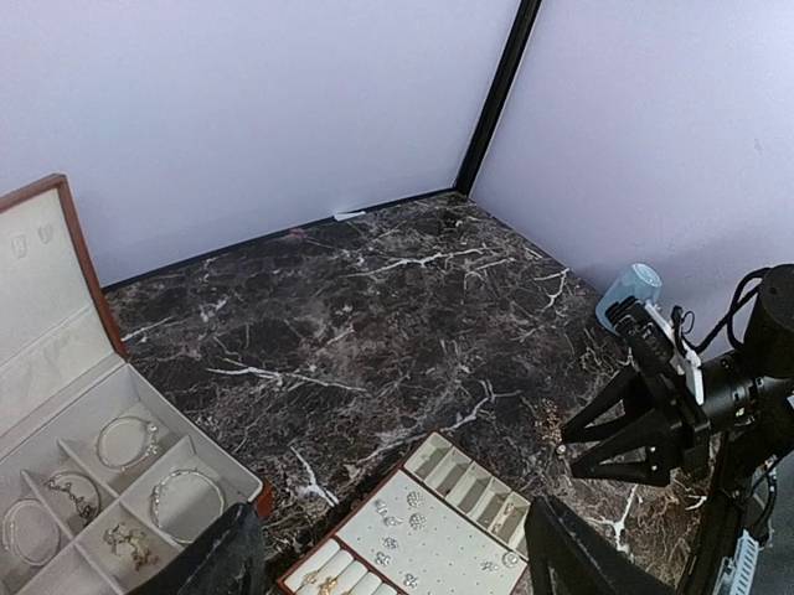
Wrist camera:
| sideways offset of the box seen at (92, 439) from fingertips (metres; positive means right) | -0.272 |
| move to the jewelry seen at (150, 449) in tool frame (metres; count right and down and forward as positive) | (-0.213, 0.166, 0.178) |
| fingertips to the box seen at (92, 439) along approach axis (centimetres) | 16.8 |
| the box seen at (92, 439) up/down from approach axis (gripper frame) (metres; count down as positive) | 0.156 |
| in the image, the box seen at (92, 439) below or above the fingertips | above |
